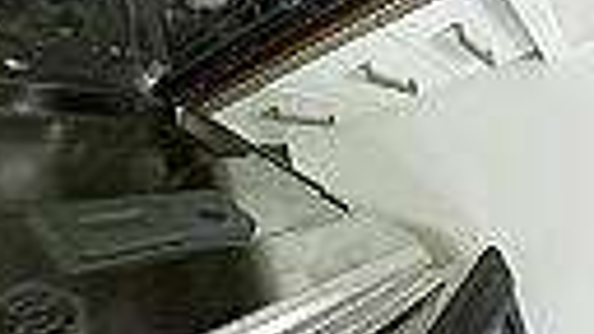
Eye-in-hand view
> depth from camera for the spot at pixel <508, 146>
about 106.1 centimeters
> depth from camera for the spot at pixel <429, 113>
about 115.7 centimeters
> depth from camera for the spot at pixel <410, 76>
about 100.6 centimeters
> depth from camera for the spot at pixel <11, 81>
about 68.3 centimeters
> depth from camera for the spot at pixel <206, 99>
about 91.1 centimeters
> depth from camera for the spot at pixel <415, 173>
about 118.8 centimeters
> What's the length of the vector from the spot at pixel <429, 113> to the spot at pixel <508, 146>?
about 21.2 centimeters
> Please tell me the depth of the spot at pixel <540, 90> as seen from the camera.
about 102.0 centimeters
